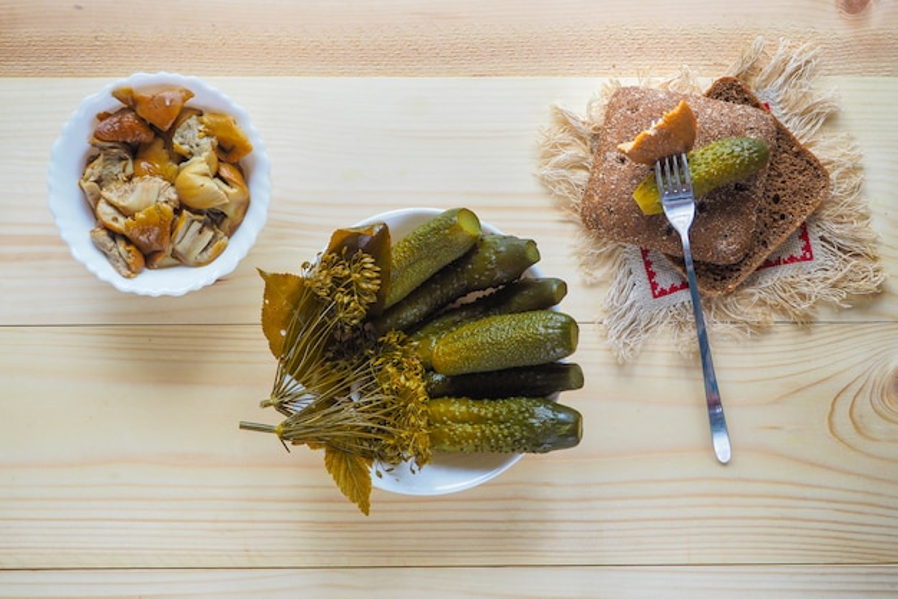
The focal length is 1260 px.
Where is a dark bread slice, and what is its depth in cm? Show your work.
Pixel: (776, 204)
Edge pixels: (728, 293), (785, 126)
Span in the image = √((785 - 728)² + (293 - 126)²) = 176 px
Real span ≈ 11.0 cm
Distance from the camera = focal length · real span / span in the image = 1260 · 11.0 / 176 = 78.8 cm
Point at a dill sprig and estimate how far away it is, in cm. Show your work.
Pixel: (347, 369)
Edge pixels: (319, 257), (373, 457)
Span in the image = √((373 - 319)² + (457 - 257)²) = 207 px
Real span ≈ 11.3 cm
Distance from the camera = focal length · real span / span in the image = 1260 · 11.3 / 207 = 68.8 cm
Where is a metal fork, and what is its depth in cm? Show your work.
Pixel: (683, 222)
Edge pixels: (669, 156), (723, 463)
Span in the image = √((723 - 669)² + (463 - 156)²) = 312 px
Real span ≈ 18.6 cm
Distance from the camera = focal length · real span / span in the image = 1260 · 18.6 / 312 = 75.1 cm
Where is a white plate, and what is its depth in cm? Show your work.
Pixel: (441, 463)
Edge pixels: (418, 208), (446, 492)
Span in the image = √((446 - 418)² + (492 - 208)²) = 285 px
Real span ≈ 16.3 cm
Distance from the camera = focal length · real span / span in the image = 1260 · 16.3 / 285 = 72.1 cm
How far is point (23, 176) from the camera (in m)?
0.79
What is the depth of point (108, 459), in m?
0.78
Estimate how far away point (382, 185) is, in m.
0.79
